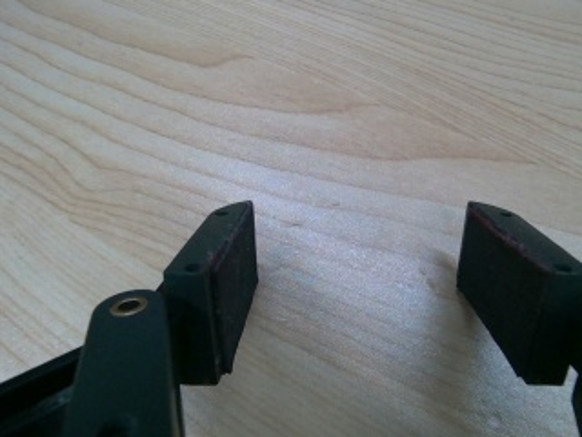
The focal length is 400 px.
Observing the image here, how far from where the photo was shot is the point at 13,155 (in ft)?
0.460

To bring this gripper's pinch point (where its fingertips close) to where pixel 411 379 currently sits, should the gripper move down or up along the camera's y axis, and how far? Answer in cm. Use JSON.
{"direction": "down", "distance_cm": 3.4}

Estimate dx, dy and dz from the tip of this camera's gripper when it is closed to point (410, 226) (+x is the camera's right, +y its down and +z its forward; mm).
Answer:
(17, -4, 5)

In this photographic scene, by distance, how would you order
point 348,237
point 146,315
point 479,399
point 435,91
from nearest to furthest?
point 146,315, point 479,399, point 348,237, point 435,91

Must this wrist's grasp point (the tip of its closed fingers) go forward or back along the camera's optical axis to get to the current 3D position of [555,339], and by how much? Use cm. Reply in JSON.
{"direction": "back", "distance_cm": 4.6}

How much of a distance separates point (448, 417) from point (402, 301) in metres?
0.030

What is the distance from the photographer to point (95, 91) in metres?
0.152

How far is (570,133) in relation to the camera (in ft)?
0.421

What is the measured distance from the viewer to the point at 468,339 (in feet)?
0.327

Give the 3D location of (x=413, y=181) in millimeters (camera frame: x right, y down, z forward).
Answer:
(40, -12, 124)

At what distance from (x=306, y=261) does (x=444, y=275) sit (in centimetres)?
4.0

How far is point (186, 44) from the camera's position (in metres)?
0.162

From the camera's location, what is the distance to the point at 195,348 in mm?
71

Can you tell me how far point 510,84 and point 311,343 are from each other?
11.9 cm

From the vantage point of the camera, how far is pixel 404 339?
0.101 m

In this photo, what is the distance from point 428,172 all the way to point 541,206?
0.036 meters

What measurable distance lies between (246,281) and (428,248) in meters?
0.056

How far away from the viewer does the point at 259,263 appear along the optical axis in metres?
0.115

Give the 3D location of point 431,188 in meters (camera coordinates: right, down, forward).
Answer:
(0.045, -0.010, 0.122)

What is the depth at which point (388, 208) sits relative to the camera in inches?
4.73

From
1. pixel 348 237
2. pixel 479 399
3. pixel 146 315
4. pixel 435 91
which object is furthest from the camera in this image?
pixel 435 91

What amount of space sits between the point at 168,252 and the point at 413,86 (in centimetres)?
10.3

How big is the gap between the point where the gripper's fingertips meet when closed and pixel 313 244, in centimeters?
1.3

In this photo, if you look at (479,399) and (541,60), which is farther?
(541,60)

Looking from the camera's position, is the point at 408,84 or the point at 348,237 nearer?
the point at 348,237

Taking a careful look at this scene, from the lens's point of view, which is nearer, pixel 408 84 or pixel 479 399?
pixel 479 399

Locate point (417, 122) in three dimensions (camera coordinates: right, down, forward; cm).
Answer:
(4.5, -3.4, 13.5)
